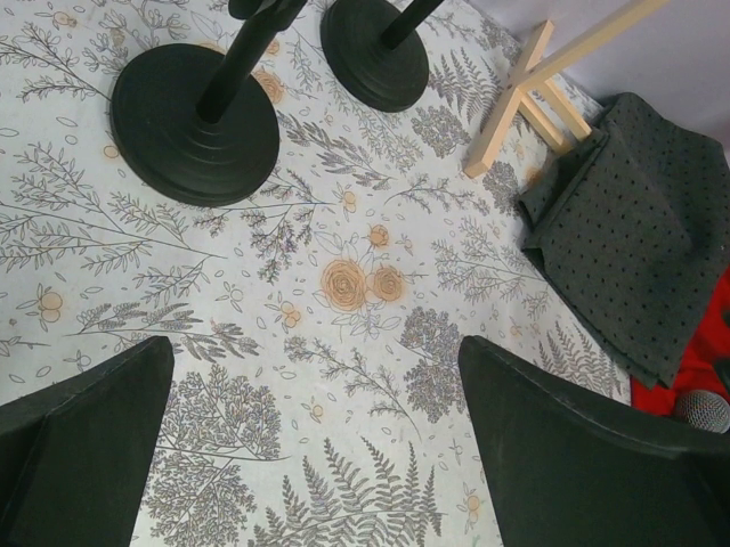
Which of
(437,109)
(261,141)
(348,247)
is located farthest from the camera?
(437,109)

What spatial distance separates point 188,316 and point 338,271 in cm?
11.6

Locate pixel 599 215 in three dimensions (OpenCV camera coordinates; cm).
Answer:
(24.8, -6.1, 54.0)

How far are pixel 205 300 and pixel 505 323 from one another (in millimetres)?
279

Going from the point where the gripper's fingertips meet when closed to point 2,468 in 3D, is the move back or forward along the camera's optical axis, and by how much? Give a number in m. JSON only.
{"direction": "back", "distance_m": 0.084}

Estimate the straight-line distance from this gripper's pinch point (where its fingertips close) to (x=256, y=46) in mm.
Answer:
173

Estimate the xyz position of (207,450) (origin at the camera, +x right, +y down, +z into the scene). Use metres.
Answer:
(-0.093, 0.104, 0.279)

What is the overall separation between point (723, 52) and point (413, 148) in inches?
17.82

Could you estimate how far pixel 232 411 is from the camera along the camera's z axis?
0.293 meters

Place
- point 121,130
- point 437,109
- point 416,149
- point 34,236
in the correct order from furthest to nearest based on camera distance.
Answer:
point 437,109 → point 416,149 → point 121,130 → point 34,236

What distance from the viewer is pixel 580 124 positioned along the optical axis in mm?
536

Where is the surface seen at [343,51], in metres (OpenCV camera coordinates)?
(-0.018, -0.183, 0.404)

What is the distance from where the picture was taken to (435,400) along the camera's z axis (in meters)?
0.389

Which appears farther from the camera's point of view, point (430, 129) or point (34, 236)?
point (430, 129)

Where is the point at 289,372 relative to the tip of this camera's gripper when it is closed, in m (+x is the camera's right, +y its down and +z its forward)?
(-0.037, 0.045, 0.173)

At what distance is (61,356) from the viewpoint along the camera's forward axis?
247mm

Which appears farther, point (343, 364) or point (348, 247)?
point (348, 247)

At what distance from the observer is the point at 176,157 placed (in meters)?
0.295

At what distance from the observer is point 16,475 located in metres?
0.068

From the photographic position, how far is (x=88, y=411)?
90 millimetres

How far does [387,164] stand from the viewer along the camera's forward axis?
0.420 meters

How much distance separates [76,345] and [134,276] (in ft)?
0.163

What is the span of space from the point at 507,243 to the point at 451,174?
0.289ft

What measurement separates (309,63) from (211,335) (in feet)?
0.779

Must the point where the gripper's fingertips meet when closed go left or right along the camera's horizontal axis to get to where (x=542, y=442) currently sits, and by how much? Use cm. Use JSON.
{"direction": "right", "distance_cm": 4.8}

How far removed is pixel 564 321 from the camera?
51.1cm

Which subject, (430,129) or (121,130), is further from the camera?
(430,129)
